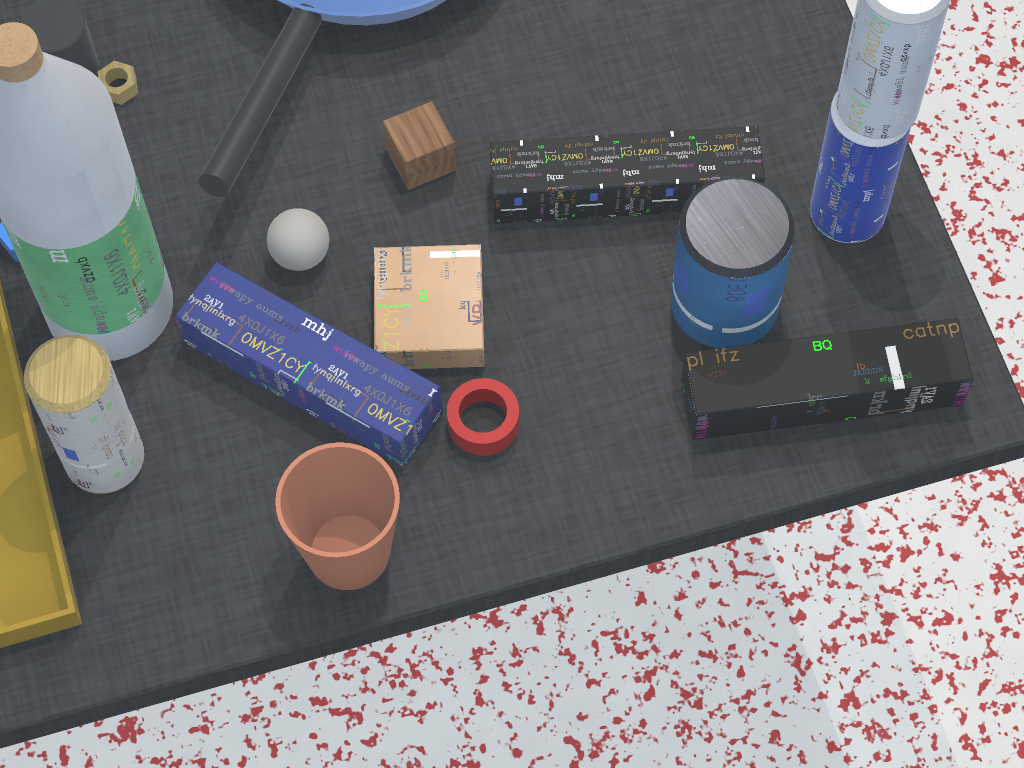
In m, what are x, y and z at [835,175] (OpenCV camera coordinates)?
(0.214, -0.138, 1.460)

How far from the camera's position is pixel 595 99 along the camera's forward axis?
1.584 meters

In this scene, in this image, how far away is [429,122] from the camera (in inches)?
60.35

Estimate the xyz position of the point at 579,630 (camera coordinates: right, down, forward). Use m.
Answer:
(0.067, 0.245, 2.197)

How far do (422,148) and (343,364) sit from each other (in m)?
0.174

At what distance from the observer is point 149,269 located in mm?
1441

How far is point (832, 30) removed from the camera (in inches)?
63.28

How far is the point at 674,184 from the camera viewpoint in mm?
1507

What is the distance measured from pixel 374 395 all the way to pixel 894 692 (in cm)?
91.0

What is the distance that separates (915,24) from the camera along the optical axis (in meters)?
1.292

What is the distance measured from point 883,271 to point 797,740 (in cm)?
75.5

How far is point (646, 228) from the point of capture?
153.7cm

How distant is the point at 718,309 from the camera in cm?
144.2

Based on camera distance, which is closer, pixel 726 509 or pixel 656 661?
pixel 726 509

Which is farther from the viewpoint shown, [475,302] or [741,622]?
[741,622]

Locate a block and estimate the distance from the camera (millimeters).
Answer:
[420, 145], 1525 millimeters

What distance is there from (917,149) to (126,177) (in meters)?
1.287

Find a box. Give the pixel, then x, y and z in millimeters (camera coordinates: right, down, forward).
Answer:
(616, 172), at (71, -145, 1510)

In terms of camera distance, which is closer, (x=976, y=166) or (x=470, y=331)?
(x=470, y=331)
